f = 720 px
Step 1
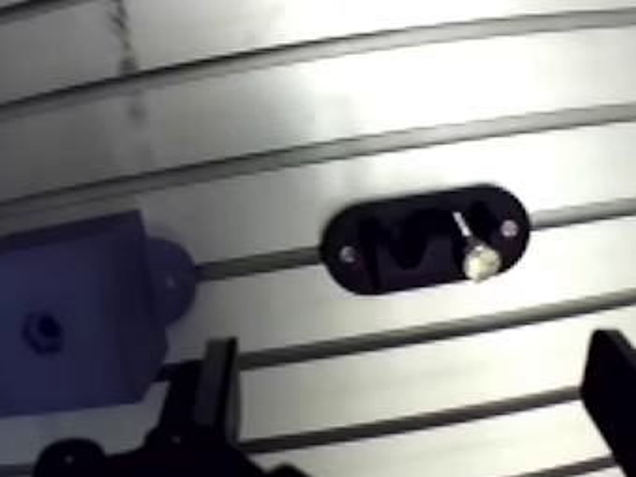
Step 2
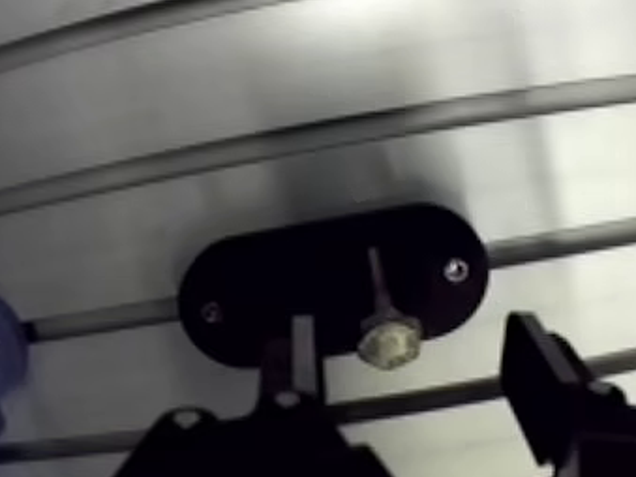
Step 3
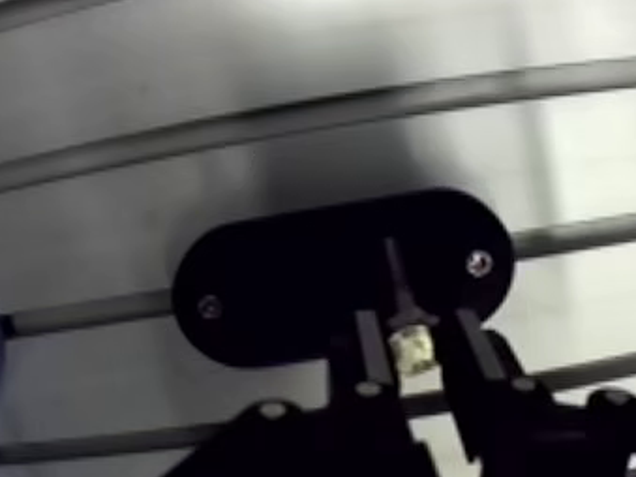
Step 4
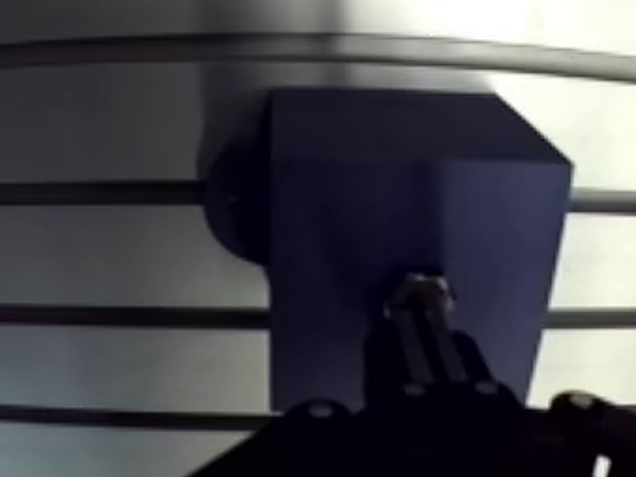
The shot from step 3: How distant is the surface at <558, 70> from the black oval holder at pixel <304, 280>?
It's about 102 mm.
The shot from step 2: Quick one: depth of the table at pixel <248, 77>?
Roughly 229 mm from the viewpoint.
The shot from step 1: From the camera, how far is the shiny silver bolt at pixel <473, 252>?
It's roughly 308 mm from the lens.
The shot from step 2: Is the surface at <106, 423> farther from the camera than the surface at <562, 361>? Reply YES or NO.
YES
